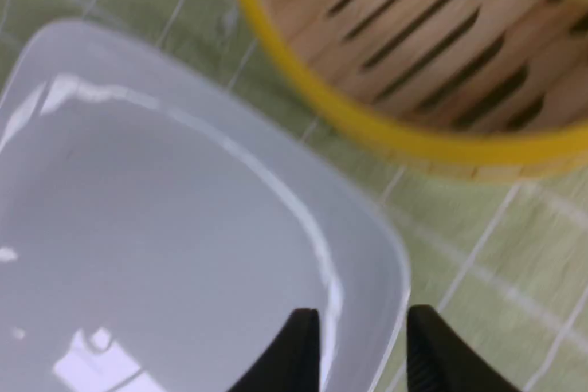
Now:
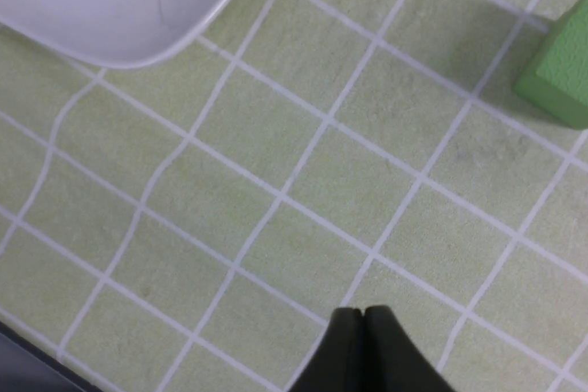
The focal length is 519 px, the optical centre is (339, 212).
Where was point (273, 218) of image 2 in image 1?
out of view
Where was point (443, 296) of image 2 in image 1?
out of view
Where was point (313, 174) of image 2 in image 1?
out of view
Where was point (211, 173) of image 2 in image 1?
out of view
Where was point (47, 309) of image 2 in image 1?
out of view
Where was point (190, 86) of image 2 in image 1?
out of view
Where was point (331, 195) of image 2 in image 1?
out of view
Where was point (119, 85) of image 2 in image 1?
out of view
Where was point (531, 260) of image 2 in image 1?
out of view
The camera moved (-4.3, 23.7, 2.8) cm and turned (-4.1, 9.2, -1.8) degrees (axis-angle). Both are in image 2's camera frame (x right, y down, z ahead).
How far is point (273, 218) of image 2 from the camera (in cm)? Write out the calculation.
Match in image 1: out of view, so can't triangulate
Depth by eye ≈ 22.9 cm
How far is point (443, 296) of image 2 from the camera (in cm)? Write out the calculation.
Match in image 1: out of view, so can't triangulate
Depth by eye ≈ 22.6 cm
